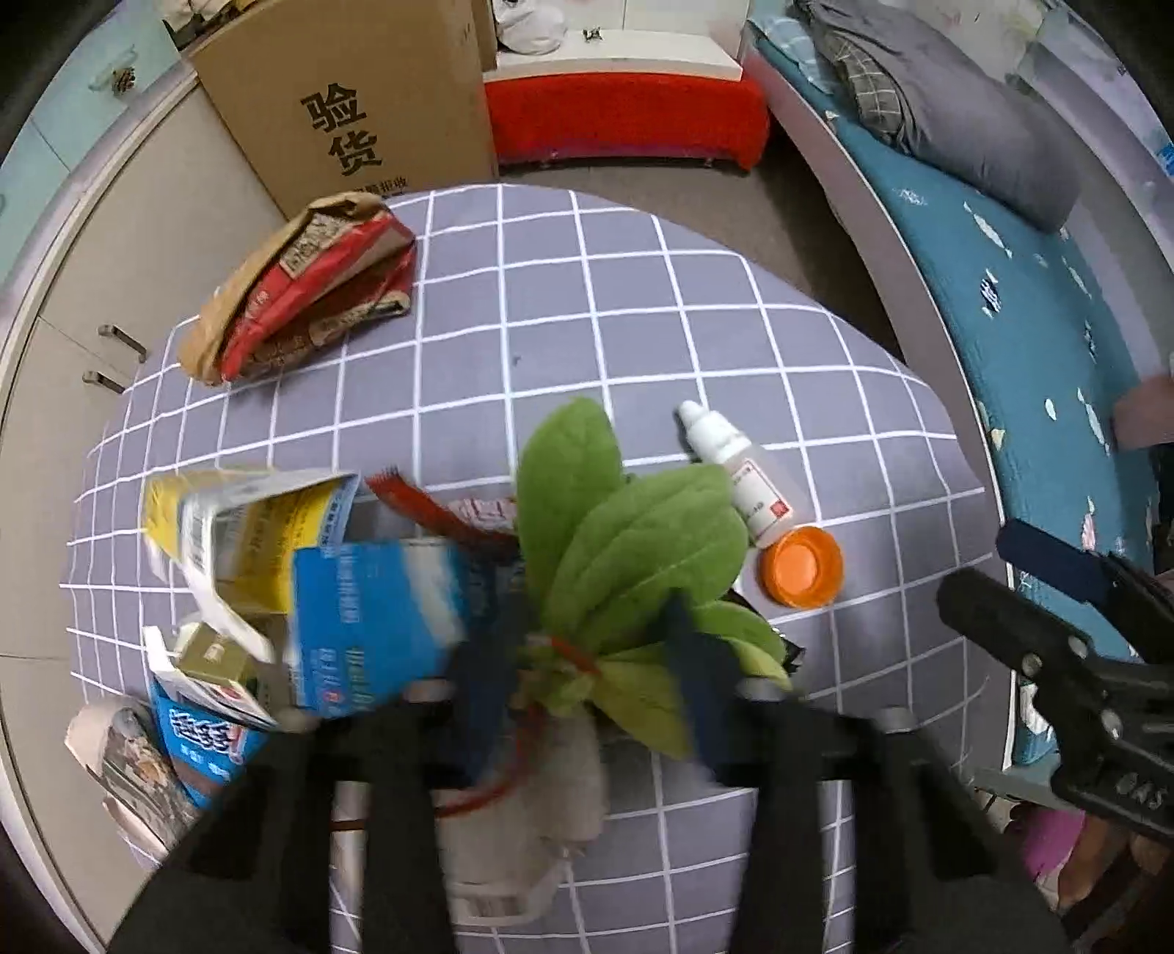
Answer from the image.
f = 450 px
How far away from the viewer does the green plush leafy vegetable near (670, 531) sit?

11.4 cm.

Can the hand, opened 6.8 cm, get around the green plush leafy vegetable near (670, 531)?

Yes.

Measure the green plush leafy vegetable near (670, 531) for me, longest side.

It measures roughly 5.9 cm.

